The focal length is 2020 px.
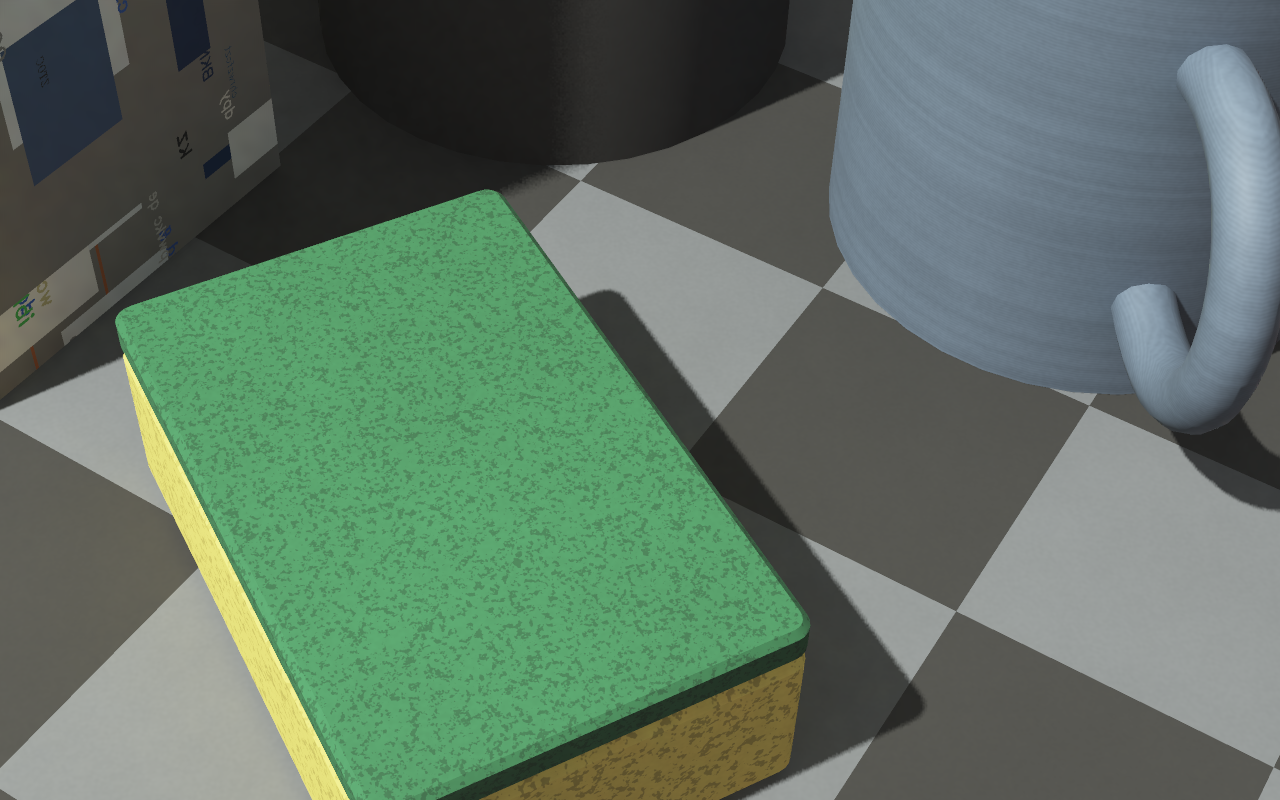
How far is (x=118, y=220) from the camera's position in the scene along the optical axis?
1.041 feet

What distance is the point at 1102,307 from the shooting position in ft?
1.003

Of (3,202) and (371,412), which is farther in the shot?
(3,202)

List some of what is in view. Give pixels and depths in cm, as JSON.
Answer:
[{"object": "mug", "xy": [1071, 190], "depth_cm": 29.1}]

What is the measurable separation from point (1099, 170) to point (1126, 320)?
0.084ft

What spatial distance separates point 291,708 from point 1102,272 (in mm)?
135

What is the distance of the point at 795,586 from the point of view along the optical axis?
0.959 feet

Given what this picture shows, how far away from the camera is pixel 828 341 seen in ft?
1.069

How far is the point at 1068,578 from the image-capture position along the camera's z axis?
0.295 m

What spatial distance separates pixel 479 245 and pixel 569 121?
0.061 meters

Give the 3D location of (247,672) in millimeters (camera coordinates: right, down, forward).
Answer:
(-54, 38, 280)

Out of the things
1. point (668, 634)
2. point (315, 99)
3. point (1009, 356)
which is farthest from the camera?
point (315, 99)

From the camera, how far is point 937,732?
27.6cm

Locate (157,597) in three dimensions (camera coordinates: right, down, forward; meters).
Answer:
(-0.069, 0.028, 0.288)

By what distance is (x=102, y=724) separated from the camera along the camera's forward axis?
273mm

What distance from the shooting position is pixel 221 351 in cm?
27.6

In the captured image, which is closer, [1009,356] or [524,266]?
[524,266]

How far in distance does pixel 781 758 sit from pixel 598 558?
0.039 meters
